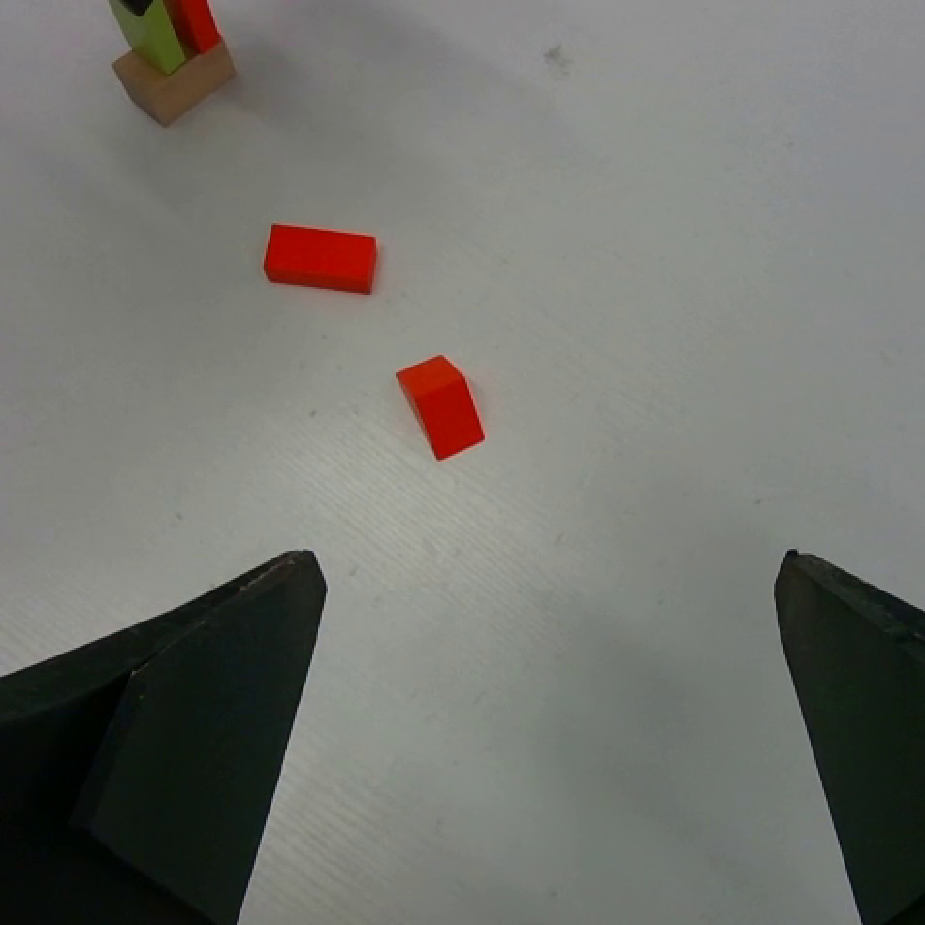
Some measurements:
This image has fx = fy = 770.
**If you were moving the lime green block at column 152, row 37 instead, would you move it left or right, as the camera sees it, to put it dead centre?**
right

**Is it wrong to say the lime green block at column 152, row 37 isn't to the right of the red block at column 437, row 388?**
no

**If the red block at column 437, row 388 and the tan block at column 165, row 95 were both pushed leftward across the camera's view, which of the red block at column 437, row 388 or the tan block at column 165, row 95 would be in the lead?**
the tan block

